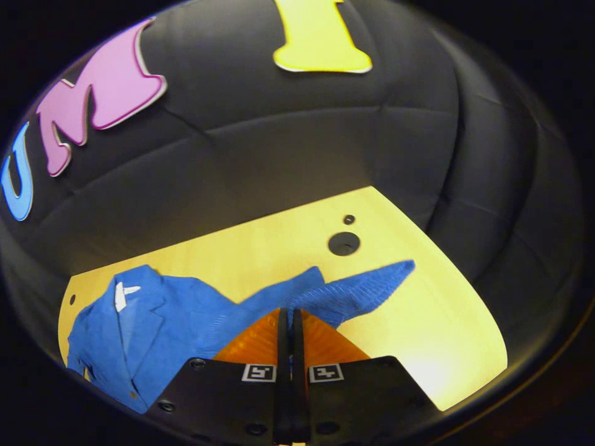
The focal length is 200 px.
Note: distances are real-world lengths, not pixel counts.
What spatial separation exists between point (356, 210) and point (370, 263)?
145 millimetres

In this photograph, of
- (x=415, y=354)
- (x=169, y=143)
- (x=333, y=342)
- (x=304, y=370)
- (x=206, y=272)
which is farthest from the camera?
(x=206, y=272)

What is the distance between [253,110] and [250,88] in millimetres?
45

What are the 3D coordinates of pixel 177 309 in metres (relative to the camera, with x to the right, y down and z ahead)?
(-0.197, 0.162, 0.257)

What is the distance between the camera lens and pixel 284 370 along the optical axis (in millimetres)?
62

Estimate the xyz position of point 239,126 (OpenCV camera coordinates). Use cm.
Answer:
(-9.2, -17.9, 27.9)

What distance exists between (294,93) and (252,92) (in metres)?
0.068

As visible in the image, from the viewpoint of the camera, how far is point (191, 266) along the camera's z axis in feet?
1.153

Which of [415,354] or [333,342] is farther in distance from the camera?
[415,354]

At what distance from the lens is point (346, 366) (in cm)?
6.0

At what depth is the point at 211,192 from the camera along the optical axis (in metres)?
0.359

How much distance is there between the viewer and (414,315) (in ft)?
0.630

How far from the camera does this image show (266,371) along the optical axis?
0.058 meters

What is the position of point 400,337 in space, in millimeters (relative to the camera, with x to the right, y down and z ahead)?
(125, 151, 175)

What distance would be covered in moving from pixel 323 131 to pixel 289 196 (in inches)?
6.58

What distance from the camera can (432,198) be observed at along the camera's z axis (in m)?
0.528

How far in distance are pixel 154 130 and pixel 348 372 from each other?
39.4 cm

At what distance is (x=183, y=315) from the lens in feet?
0.815

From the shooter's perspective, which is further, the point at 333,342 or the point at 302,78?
the point at 302,78

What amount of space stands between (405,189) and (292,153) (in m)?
0.332

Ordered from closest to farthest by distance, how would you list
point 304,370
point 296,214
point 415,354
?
point 304,370
point 415,354
point 296,214

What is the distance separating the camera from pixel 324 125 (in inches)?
12.39
